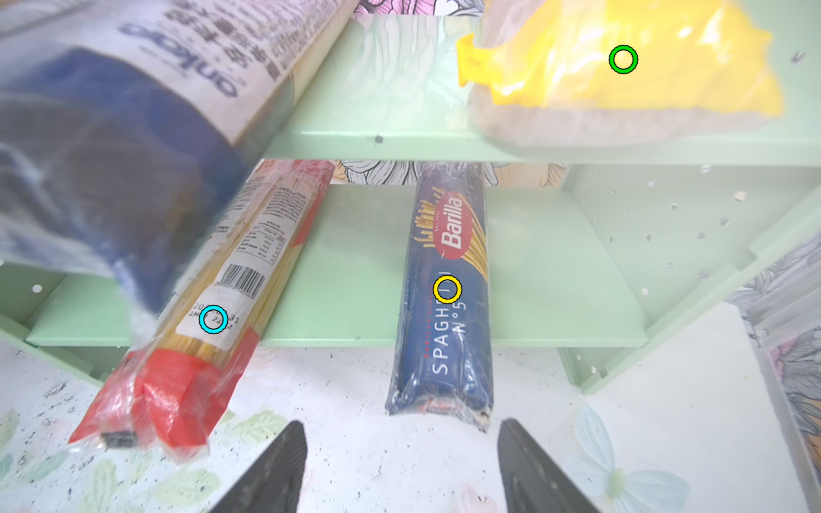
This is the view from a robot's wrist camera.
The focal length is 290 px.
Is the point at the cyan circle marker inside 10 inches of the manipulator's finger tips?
yep

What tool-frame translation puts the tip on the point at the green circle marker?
right 2.3 inches, then up 3.9 inches, then forward 1.0 inches

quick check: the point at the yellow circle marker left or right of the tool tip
right

